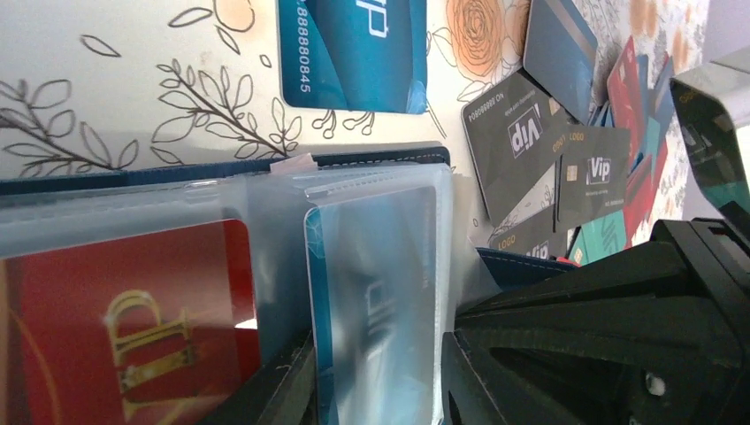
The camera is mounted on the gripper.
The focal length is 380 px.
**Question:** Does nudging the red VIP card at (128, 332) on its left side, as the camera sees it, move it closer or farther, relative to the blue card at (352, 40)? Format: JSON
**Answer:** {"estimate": "closer"}

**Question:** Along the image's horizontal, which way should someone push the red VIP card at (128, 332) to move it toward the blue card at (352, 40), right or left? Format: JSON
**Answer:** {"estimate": "right"}

